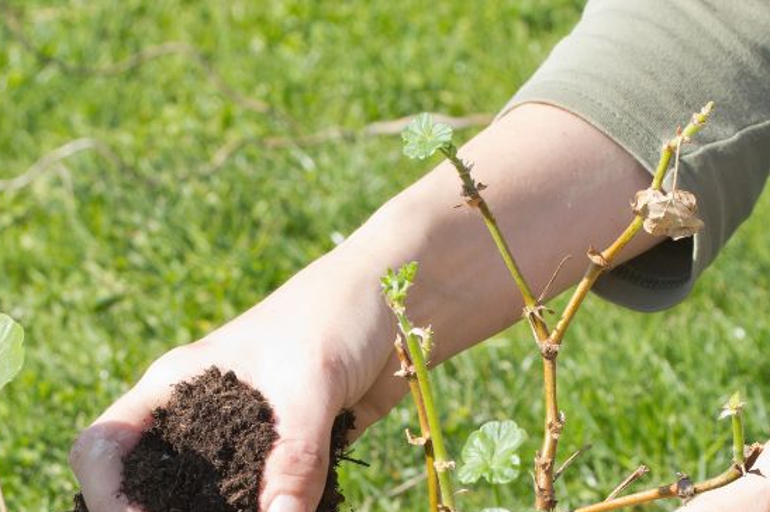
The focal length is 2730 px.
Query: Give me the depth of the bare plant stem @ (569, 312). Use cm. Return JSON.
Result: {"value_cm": 84}
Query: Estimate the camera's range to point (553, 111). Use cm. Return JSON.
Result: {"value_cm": 95}
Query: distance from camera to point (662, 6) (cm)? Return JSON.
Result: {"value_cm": 96}
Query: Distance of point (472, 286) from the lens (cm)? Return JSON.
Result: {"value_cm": 95}
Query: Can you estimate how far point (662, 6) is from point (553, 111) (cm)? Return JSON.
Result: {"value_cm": 6}
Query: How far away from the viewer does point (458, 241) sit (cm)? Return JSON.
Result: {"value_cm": 94}
